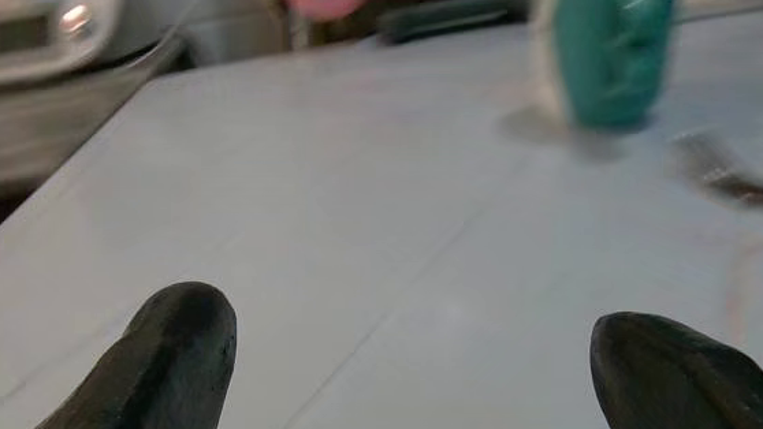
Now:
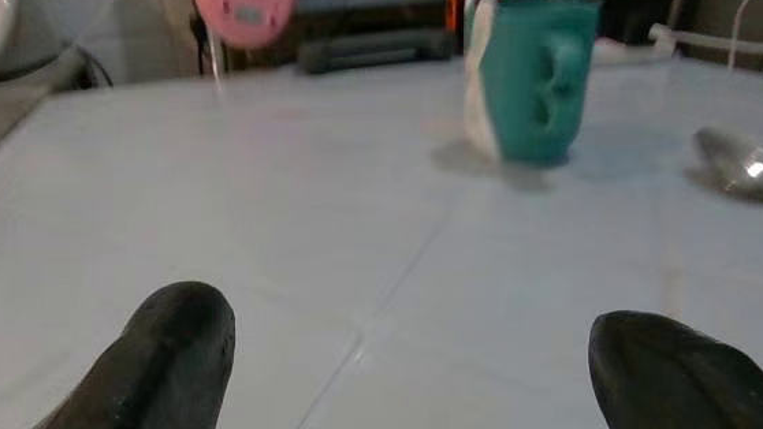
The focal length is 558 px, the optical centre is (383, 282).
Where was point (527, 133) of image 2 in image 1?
[595, 95]
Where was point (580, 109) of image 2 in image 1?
[659, 67]
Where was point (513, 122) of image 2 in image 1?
[582, 84]
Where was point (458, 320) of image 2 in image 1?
[495, 297]
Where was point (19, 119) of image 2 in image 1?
[122, 102]
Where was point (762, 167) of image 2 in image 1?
out of view
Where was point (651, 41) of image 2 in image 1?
out of view
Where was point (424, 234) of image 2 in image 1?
[476, 207]
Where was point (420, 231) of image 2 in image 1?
[472, 204]
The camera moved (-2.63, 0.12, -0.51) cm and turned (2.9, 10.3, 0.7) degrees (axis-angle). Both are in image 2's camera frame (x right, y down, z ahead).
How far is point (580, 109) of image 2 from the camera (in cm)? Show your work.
Match in image 1: (659, 67)
Lens distortion: small
Corrected for the turn = (659, 67) rotated by (-2.9, -10.3, -0.7) degrees = (537, 109)
Disparity in x = 537 - 580 = -43 px
Pixels from centre = 537 - 383 = 154 px
Depth = (focal length · move right - pixels from centre · move ahead) / disparity = (558 · (-2.63) - 154 · (-0.51)) / (-43) = (-1467.54 - (-78.54)) / (-43) = -1389 / (-43) = 32.3 cm
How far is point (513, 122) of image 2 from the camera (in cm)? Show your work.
Match in image 1: (582, 84)
Lens distortion: small
Corrected for the turn = (582, 84) rotated by (-2.9, -10.3, -0.7) degrees = (470, 122)
Disparity in x = 470 - 513 = -43 px
Pixels from centre = 470 - 383 = 87 px
Depth = (focal length · move right - pixels from centre · move ahead) / disparity = (558 · (-2.63) - 87 · (-0.51)) / (-43) = (-1467.54 - (-44.37)) / (-43) = -1423.17 / (-43) = 33.1 cm
